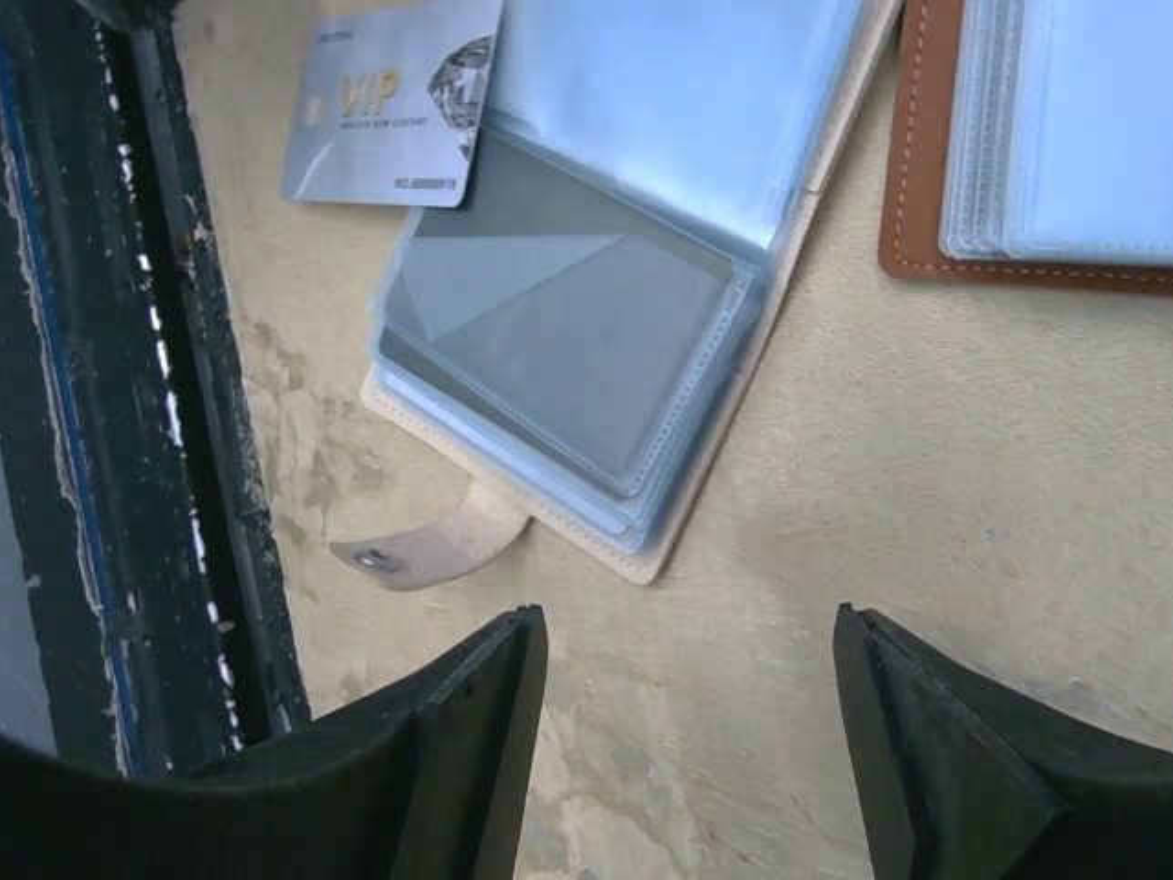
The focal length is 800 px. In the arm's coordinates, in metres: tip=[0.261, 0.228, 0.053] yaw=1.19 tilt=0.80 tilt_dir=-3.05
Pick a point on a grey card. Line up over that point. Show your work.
Grey card: at (393, 87)
Spot straight below the gripper: (771, 595)
Offset right in the picture ≈ -0.106 m
Offset up in the picture ≈ 0.132 m
Picture right, in the arm's axes = (cos(yaw), sin(yaw)) = (cos(1.19), sin(1.19)) = (0.372, 0.928)
Picture up, in the arm's axes = (-sin(yaw), cos(yaw)) = (-0.928, 0.372)
Move = offset right × picture right + offset up × picture up = -0.106 × (0.372, 0.928) + 0.132 × (-0.928, 0.372) = (-0.162, -0.049) m
Goal = tip + move = (0.261, 0.228) + (-0.162, -0.049) = (0.099, 0.179) m
Length of the move = √((-0.162)² + (-0.049)²) = 0.169 m
Lined up already (within 0.02 m)? 0.169 ≥ 0.02, so no
